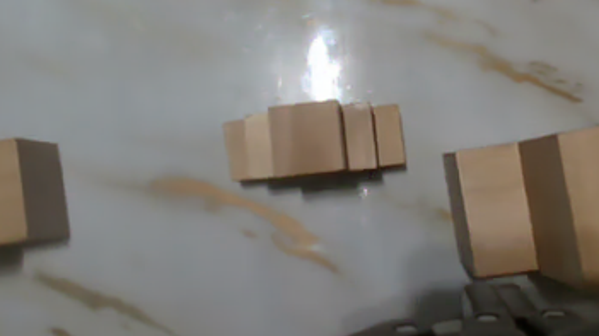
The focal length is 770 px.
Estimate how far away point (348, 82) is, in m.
0.410
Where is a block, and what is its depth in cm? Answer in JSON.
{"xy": [21, 212], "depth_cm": 35.5}
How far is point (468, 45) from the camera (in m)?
0.412
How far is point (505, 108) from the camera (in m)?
0.410
